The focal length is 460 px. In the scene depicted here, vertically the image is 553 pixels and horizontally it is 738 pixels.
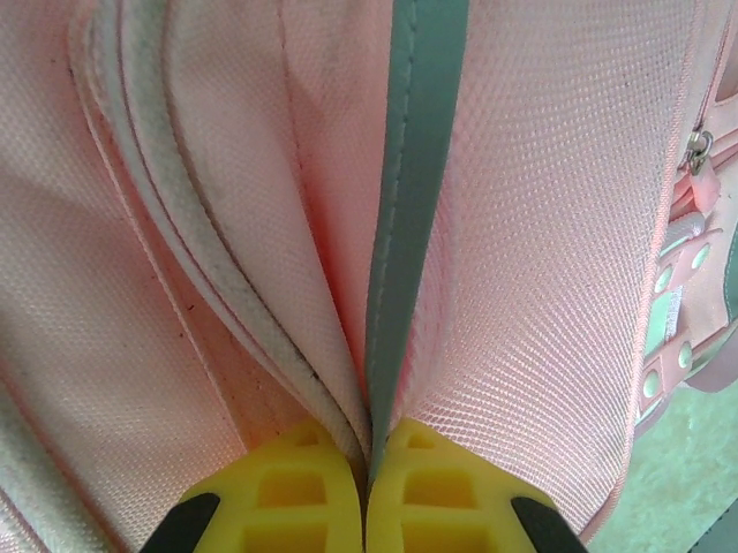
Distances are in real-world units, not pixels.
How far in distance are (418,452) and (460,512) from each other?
1.7 centimetres

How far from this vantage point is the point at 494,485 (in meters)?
0.066

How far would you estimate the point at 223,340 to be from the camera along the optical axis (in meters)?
0.089

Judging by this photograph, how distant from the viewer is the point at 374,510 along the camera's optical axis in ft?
0.198

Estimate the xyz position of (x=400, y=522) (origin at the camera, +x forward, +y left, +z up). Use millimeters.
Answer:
(58, -5, -31)

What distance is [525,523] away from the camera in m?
0.057

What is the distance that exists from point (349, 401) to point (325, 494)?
19 mm

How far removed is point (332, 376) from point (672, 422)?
474 millimetres

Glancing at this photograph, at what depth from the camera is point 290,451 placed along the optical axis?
7.6cm

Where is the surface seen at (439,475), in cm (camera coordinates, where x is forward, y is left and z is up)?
(7.1, -1.2, -3.1)

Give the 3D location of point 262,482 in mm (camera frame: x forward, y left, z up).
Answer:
(68, 15, -30)

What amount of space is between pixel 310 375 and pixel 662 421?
46.2 cm

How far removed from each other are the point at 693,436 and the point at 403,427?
503 millimetres

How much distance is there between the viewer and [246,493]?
0.208ft

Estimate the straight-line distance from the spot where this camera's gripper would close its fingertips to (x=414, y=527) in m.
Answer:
0.036

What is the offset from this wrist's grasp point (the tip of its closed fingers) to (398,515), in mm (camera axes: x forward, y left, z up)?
(-35, -4, 4)

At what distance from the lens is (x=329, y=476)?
0.069 meters

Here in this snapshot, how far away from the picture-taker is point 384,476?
69 mm

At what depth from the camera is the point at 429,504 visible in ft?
0.231

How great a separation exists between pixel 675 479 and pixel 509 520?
1.774ft
